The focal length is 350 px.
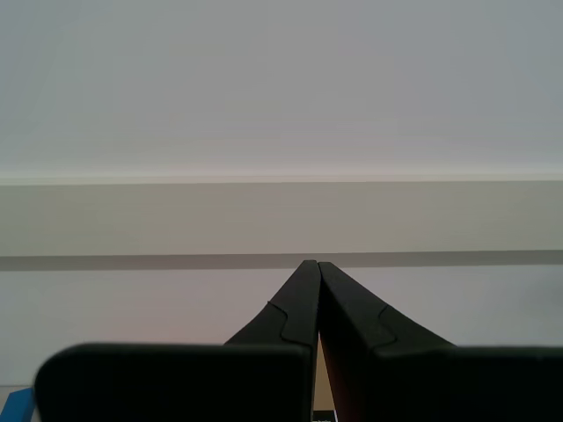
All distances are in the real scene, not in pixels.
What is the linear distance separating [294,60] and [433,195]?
0.779ft

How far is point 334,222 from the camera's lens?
1.496 ft

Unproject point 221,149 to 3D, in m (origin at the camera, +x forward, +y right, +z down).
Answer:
(0.438, -0.075, -0.077)

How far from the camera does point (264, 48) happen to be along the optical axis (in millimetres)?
383

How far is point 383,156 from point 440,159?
7.3 centimetres

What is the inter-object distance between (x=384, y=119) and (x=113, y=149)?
33.8cm

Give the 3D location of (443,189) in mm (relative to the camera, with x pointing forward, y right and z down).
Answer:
(434, 204, -27)

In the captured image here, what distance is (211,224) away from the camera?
0.458 metres

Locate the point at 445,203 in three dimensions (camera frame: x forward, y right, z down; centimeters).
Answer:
(44.2, 21.0, -0.9)

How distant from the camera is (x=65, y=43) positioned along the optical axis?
380 millimetres

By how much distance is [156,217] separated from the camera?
45.4 centimetres

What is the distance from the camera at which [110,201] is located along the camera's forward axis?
44.4 centimetres

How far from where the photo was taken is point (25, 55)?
38.5 centimetres

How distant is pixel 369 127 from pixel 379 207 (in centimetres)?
10.3

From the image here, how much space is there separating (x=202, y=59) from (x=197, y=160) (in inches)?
4.76

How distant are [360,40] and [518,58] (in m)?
0.182

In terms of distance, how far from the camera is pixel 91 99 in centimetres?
40.8

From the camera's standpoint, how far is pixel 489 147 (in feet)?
1.430
